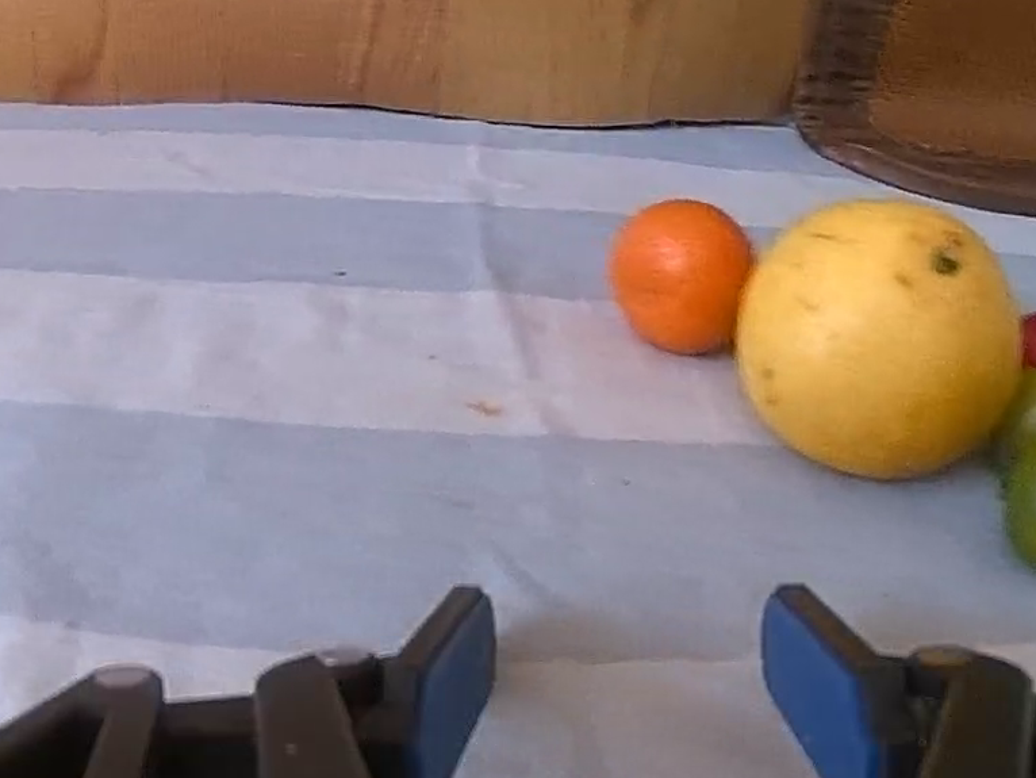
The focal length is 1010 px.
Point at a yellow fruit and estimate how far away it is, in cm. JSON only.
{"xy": [877, 321], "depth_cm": 19.9}
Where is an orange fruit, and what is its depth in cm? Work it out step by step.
Location: (682, 260)
Edge pixels: (656, 346), (697, 200)
Apparent span = sqrt((697 - 656)^2 + (346 - 200)^2) = 152 px
Physical span ≈ 3.8 cm
Distance = focal length * physical span / apparent span = 1010 * 3.8 / 152 = 25.2 cm
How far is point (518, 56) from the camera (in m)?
0.390
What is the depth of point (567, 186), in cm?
34.5
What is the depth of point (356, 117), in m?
0.383
